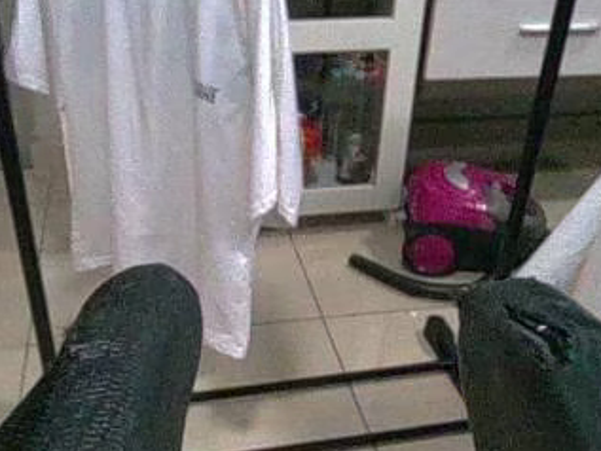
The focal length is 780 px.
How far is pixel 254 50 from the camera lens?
0.799 meters

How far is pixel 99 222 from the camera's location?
996 mm

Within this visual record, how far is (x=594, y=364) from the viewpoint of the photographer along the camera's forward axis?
0.074 metres

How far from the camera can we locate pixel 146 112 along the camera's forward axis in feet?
2.918

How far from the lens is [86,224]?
101.2cm

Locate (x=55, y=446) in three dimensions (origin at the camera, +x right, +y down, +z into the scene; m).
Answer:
(-0.020, 0.018, 0.061)

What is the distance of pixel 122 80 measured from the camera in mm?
872

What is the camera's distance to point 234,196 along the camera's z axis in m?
0.880

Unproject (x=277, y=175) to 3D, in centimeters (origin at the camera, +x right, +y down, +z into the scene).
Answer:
(-2.6, -5.4, 83.6)

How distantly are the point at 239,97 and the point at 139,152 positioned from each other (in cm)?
15.7

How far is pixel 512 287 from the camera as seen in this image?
0.094 meters

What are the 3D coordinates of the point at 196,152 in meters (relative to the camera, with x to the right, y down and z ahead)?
(-0.120, -0.083, 0.884)

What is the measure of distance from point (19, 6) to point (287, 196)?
39.6cm

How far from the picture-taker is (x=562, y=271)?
0.517 metres

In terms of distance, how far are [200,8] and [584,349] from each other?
785 millimetres
